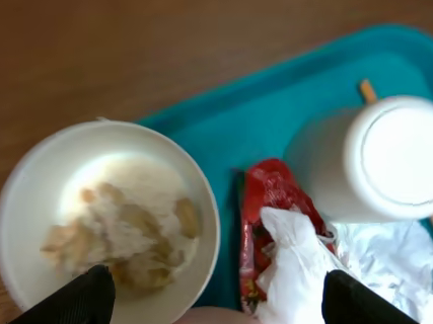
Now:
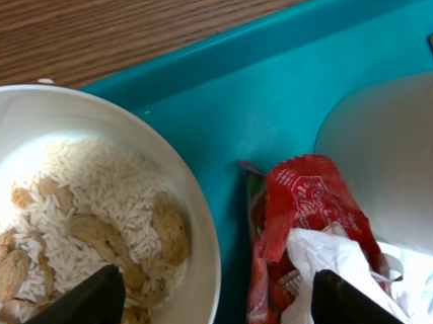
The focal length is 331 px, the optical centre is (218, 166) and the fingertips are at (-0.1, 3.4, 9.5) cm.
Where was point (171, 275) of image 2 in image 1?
[188, 247]
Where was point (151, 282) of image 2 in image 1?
[175, 252]
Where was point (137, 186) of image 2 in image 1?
[166, 186]
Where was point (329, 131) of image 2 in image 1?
[292, 147]
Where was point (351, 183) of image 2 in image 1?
[302, 179]
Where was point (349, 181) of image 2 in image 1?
[300, 177]
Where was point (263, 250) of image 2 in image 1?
[246, 220]
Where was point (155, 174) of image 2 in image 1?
[177, 178]
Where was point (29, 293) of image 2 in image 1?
[95, 256]
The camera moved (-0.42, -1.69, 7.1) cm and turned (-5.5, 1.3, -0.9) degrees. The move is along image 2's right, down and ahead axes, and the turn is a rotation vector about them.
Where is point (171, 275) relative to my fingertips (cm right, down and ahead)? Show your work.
Match in image 1: (188, 247)
Lens distortion: small
Corrected for the turn = (188, 247) rotated by (5.5, -1.3, 0.9) degrees = (180, 214)
Parallax in y = 214 - 275 = -61 px
Pixels from centre = 214 - 166 = 48 px
Depth = (focal length * move down - pixels from centre * move ahead) / parallax = (331 * (-1.69) - 48 * 7.1) / (-61) = (-559.39 - 340.8) / (-61) = -900.19 / (-61) = 14.8 cm
Right of the camera = (x - centre x) * depth / focal length = (171 - 218) * 14.8 / 331 = -2.1 cm
Down from the camera = (y - centre y) * depth / focal length = (275 - 166) * 14.8 / 331 = 4.9 cm
Offset = (right, down, depth) - fingertips = (-2.1, 4.9, 14.8) - (-0.1, 3.4, 9.5) = (-2.0, 1.5, 5.3) cm
Would closing now pinch that exact spot? no
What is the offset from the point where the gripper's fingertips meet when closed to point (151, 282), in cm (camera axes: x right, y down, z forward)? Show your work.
Match in image 1: (175, 252)
Lens distortion: small
Corrected for the turn = (175, 252) rotated by (5.5, -1.3, 0.9) degrees = (167, 218)
Parallax in y = 218 - 282 = -64 px
Pixels from centre = 218 - 166 = 52 px
Depth = (focal length * move down - pixels from centre * move ahead) / parallax = (331 * (-1.69) - 52 * 7.1) / (-64) = (-559.39 - 369.2) / (-64) = -928.59 / (-64) = 14.5 cm
Right of the camera = (x - centre x) * depth / focal length = (151 - 218) * 14.5 / 331 = -2.9 cm
Down from the camera = (y - centre y) * depth / focal length = (282 - 166) * 14.5 / 331 = 5.1 cm
Offset = (right, down, depth) - fingertips = (-2.9, 5.1, 14.5) - (-0.1, 3.4, 9.5) = (-2.8, 1.7, 5.0) cm
Would closing now pinch that exact spot? no
